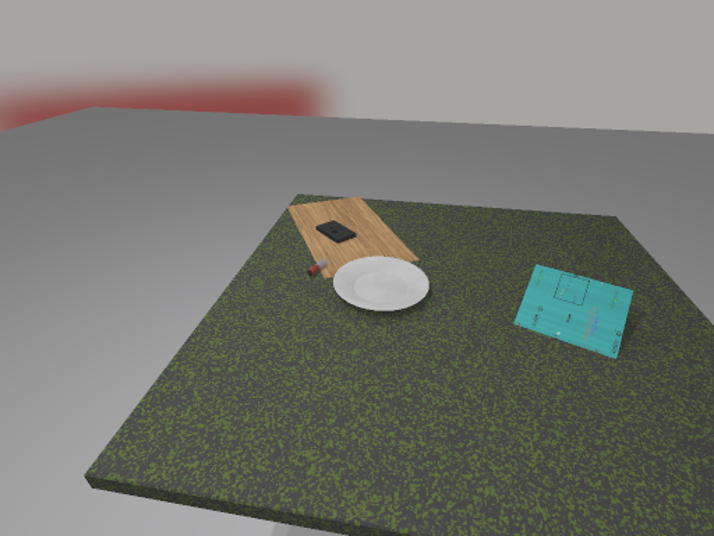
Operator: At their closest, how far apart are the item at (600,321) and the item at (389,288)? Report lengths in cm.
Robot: 15.3 cm
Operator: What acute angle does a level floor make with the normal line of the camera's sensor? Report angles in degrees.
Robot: 33 deg
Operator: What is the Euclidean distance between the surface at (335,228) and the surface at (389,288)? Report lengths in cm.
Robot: 26.0 cm
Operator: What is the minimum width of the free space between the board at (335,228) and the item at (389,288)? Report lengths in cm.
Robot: 10.4 cm
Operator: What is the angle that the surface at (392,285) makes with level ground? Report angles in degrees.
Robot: 0 deg
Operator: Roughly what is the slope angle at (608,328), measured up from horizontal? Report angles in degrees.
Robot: 27 deg
